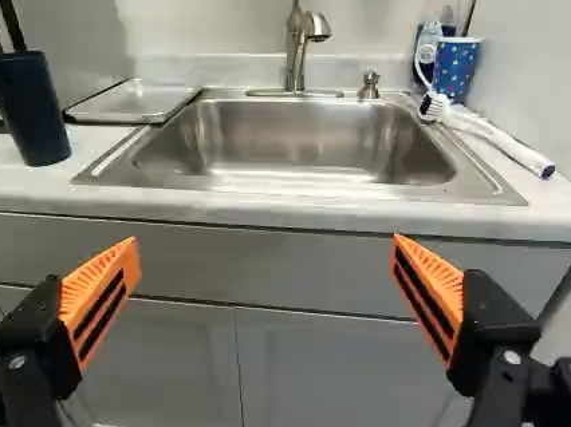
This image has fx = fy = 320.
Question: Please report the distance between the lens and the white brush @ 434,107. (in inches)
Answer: approximately 25.1 inches

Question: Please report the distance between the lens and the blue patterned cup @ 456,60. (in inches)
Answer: approximately 27.9 inches

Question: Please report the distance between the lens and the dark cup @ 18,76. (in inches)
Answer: approximately 17.7 inches

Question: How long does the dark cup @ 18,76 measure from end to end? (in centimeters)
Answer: approximately 16.9 centimeters

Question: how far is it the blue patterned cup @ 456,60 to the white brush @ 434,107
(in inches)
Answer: approximately 6.4 inches

